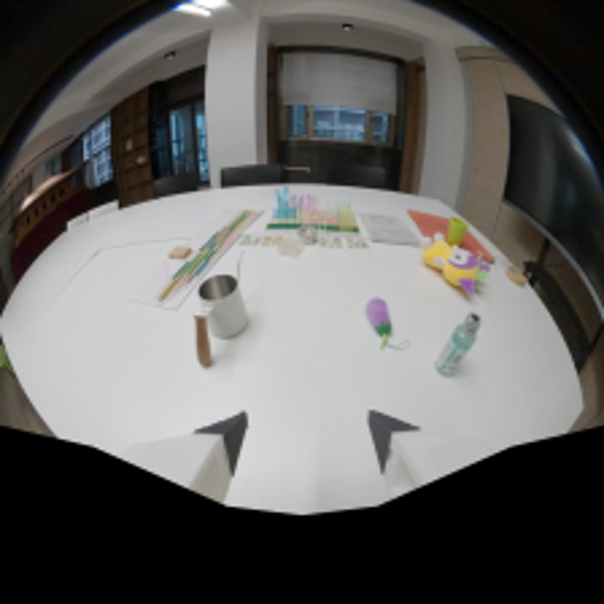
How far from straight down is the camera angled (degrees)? 49
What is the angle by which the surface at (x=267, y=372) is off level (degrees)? 0
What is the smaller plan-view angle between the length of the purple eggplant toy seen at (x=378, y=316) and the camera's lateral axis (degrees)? 75
